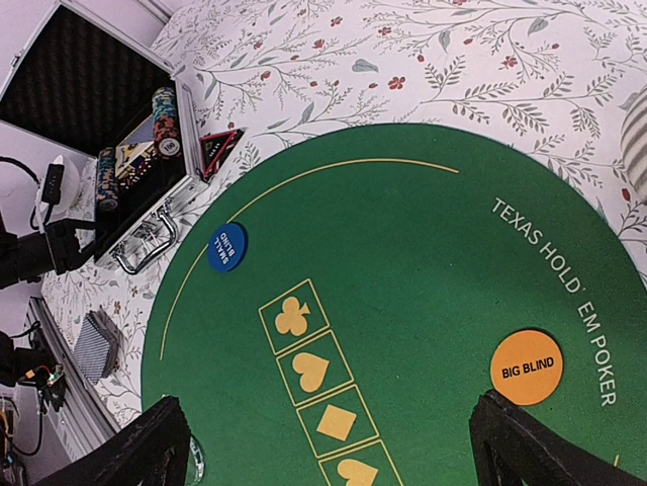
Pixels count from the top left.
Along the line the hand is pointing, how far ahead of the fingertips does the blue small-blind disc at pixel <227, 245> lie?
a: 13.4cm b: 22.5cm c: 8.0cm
b

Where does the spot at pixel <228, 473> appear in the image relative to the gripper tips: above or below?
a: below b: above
a

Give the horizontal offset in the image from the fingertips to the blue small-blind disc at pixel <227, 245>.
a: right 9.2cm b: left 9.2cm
b

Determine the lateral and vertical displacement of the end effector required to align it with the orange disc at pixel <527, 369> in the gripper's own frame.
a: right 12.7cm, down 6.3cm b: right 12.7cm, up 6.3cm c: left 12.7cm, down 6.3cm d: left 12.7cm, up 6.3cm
a

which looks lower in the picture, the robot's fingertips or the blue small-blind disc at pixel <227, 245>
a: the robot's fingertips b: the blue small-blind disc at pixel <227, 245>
a

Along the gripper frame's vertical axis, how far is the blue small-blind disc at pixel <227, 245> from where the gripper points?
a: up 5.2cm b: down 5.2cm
b

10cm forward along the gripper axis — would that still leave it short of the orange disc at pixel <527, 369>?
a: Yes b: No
b

